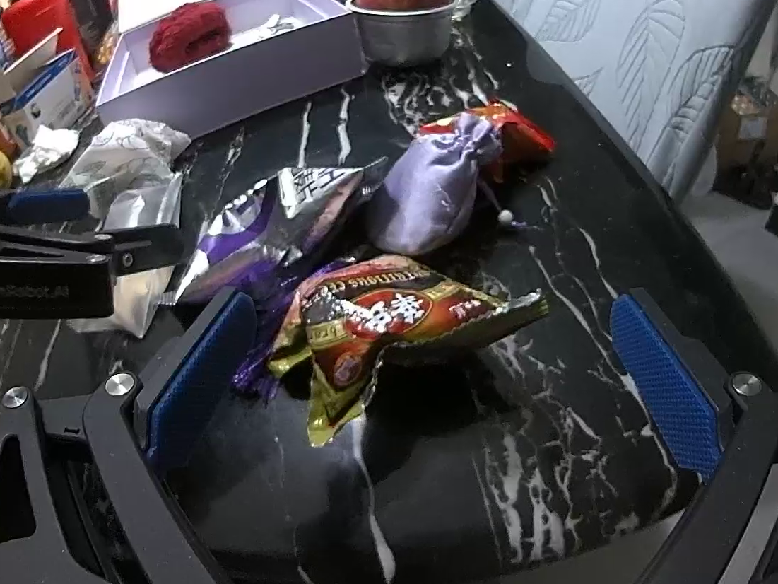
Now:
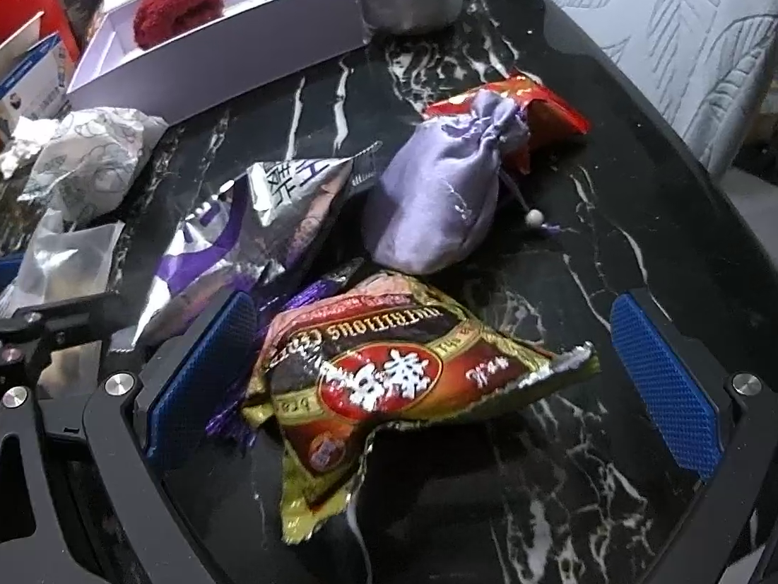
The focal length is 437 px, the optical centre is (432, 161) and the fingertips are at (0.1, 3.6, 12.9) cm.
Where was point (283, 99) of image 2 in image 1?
[291, 120]
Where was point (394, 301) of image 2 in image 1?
[396, 267]
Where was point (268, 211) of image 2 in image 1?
[293, 206]
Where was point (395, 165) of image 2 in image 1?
[394, 171]
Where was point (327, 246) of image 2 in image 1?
[337, 240]
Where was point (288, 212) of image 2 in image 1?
[310, 208]
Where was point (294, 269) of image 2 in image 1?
[310, 255]
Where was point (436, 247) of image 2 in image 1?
[427, 232]
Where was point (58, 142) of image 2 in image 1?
[98, 149]
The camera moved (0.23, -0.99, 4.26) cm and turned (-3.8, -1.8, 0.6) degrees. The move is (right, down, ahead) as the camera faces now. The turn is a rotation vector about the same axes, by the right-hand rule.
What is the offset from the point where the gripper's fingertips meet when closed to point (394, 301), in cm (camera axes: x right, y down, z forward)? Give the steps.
Match in image 1: (396, 267)
Lens distortion: small
Without the rotation = (396, 267) rotated by (3.8, 1.8, -0.6) degrees = (411, 237)
Parallax in y = 237 − 301 = -64 px
Pixels from centre = 237 − 161 = 76 px
Depth = (focal length × move down − pixels from centre × move ahead) ÷ parallax = (437 × (-0.99) − 76 × 4.26) ÷ (-64) = (-432.63 − 323.76) ÷ (-64) = -756.39 ÷ (-64) = 11.8 cm
Right of the camera = (x − centre x) × depth ÷ focal length = (394 − 432) × 11.8 ÷ 437 = -1.0 cm
Down from the camera = (y − centre y) × depth ÷ focal length = (301 − 161) × 11.8 ÷ 437 = 3.8 cm
Offset = (right, down, depth) − fingertips = (-1.0, 3.8, 11.8) − (0.1, 3.6, 12.9) = (-1.1, 0.2, -1.1) cm
If I closed now, would that point be between the fingertips? yes
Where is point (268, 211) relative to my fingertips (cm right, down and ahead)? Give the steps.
Match in image 1: (293, 206)
Lens distortion: small
Without the rotation = (293, 206) rotated by (3.8, 1.8, -0.6) degrees = (309, 178)
Parallax in x = 309 − 268 = 41 px
Pixels from centre = 309 − 432 = -123 px
Depth = (focal length × move right − pixels from centre × move ahead) ÷ parallax = (437 × 0.23 − (-123) × 4.26) ÷ 41 = (100.51 − (-523.98)) ÷ 41 = 624.49 ÷ 41 = 15.2 cm
Right of the camera ≈ -6.0 cm
Down from the camera ≈ 1.8 cm
Offset = (right, down, depth) − fingertips = (-6.0, 1.8, 15.2) − (0.1, 3.6, 12.9) = (-6.1, -1.8, 2.3) cm
If I closed now, would that point be between the fingertips? no
